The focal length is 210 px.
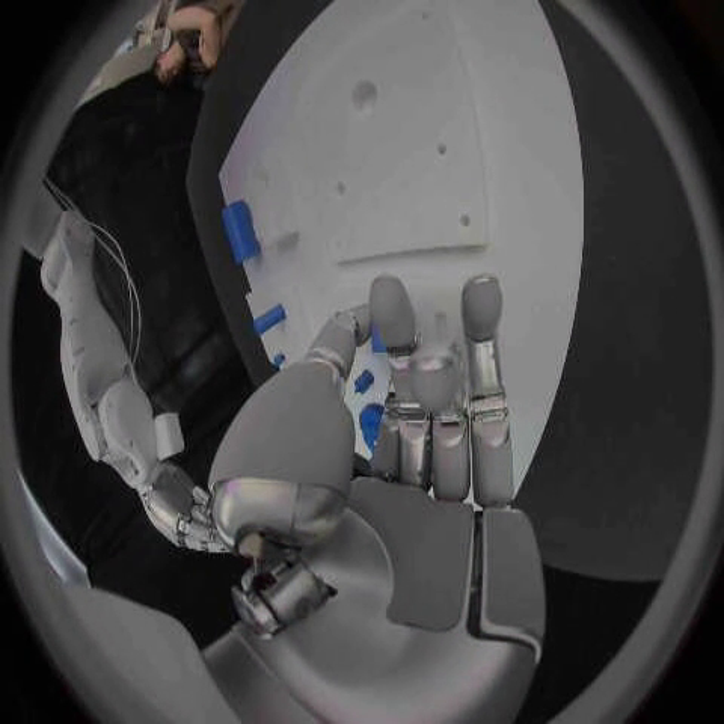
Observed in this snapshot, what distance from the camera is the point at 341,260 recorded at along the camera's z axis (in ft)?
0.48

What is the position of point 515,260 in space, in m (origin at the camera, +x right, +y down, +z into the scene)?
(0.076, -0.041, 0.083)

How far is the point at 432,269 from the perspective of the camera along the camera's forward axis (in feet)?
0.37

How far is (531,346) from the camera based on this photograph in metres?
0.09

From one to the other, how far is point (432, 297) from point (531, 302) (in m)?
0.06

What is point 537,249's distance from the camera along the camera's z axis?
7.3 cm

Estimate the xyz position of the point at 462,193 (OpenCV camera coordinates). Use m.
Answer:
(0.047, -0.064, 0.080)

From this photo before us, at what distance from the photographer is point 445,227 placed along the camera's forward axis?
0.302 feet

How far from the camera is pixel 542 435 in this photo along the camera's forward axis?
111 mm

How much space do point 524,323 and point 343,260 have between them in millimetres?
124

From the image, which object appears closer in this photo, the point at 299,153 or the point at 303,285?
the point at 299,153

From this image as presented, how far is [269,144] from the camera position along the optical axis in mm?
140

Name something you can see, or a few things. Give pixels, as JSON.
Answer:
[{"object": "white task board", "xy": [498, 136]}]

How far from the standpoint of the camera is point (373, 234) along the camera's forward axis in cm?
12.0

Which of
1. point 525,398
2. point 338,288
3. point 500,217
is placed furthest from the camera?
point 338,288

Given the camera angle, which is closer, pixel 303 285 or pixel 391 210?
pixel 391 210

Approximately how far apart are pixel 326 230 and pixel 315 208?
18mm

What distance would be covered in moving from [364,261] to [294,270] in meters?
0.09
